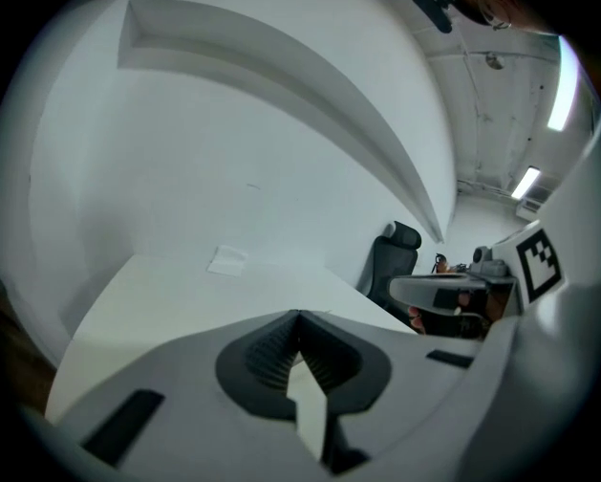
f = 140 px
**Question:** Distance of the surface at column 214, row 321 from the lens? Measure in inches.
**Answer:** That's 9.8 inches.

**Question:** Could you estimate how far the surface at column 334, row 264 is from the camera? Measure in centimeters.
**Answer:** About 77.8 centimeters.

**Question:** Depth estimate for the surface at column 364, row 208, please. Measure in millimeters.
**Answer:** Approximately 762 millimeters.

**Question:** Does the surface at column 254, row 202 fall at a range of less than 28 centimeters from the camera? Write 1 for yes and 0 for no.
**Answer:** 0

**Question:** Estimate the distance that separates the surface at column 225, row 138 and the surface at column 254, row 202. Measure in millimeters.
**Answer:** Approximately 222 millimeters.

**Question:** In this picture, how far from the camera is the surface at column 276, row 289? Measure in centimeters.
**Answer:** Looks like 43.3 centimeters.

